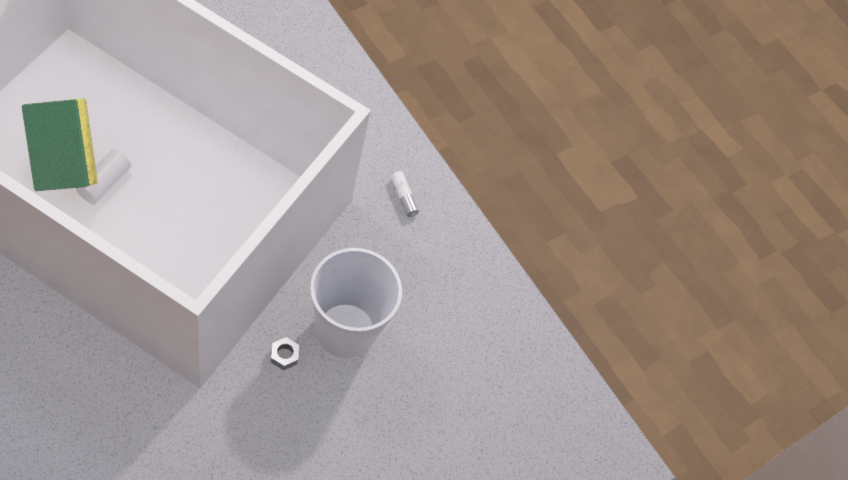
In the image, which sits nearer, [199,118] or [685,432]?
[199,118]

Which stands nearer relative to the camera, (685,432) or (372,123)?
(372,123)

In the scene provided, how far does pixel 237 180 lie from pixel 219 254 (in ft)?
0.294

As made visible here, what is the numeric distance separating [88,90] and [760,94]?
69.72 inches

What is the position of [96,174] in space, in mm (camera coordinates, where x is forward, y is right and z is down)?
(1116, -326, -65)

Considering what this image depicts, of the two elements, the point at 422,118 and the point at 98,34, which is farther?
the point at 422,118

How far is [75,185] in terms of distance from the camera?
109.4 centimetres

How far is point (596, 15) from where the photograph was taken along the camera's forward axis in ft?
8.499

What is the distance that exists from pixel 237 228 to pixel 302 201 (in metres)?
0.164

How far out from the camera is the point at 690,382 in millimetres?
2183

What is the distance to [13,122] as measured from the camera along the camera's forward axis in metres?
1.170

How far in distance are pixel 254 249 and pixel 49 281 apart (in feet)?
0.815

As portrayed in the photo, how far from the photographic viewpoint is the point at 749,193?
7.943ft

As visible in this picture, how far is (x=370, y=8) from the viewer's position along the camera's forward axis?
249.2 centimetres

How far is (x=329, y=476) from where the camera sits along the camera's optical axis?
105.0 centimetres

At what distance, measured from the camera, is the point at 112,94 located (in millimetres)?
1205

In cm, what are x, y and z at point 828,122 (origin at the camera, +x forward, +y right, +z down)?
(255.2, 92.0, -26.7)
